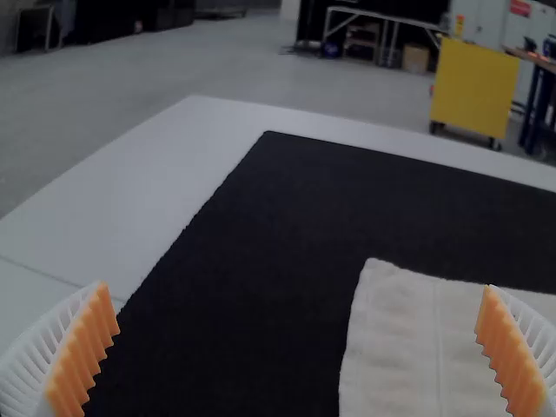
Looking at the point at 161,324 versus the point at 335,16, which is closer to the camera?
the point at 161,324

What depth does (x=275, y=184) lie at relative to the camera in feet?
2.240

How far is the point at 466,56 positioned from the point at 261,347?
3.606 m

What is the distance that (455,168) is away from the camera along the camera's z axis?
862mm

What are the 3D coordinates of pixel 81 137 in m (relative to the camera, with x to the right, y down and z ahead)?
(-1.545, -0.563, 3.032)

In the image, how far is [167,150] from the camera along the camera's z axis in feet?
2.488

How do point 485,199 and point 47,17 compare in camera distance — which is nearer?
point 485,199

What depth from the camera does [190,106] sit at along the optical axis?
3.292 ft

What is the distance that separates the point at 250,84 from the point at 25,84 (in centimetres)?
258.7

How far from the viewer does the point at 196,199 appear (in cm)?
61.5

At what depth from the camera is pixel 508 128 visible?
185.84 inches

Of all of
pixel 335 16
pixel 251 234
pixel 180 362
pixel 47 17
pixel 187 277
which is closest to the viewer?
pixel 180 362

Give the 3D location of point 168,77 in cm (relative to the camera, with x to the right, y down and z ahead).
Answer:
(-135.2, -144.3, 462.0)

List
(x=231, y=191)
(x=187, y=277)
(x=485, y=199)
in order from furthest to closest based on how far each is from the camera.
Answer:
(x=485, y=199) → (x=231, y=191) → (x=187, y=277)

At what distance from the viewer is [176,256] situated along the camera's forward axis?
493 millimetres

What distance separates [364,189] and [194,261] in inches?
12.22

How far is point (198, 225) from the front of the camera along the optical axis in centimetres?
55.5

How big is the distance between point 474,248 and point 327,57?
6425 millimetres

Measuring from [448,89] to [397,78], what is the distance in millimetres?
2430

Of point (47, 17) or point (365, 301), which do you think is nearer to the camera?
point (365, 301)

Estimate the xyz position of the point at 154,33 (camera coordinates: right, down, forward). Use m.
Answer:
(-2.435, -3.077, 7.159)

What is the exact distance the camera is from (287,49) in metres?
6.762

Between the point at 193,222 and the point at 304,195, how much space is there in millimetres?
173
